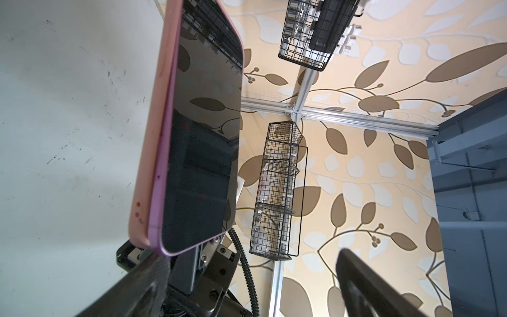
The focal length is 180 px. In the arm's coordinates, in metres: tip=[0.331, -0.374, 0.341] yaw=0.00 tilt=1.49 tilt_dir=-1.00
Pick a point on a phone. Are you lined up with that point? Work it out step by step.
Phone: pixel (202, 131)
Going straight down, the gripper lands at: (190, 247)
Offset right in the picture ≈ 0.061 m
Offset up in the picture ≈ -0.003 m
Picture right, in the arm's axes = (cos(yaw), sin(yaw)) = (cos(0.00), sin(0.00)) = (1.000, 0.000)
Picture up, in the arm's axes = (-sin(yaw), cos(yaw)) = (0.000, 1.000)
Move = offset right × picture right + offset up × picture up = 0.061 × (1.000, 0.000) + (-0.003) × (0.000, 1.000) = (0.061, -0.003) m
Goal = tip + move = (0.331, -0.374) + (0.061, -0.003) = (0.392, -0.377) m
Distance to move = √(0.061² + (-0.003)²) = 0.061 m
Lined up (within 0.02 m)? 0.061 ≥ 0.02, so no
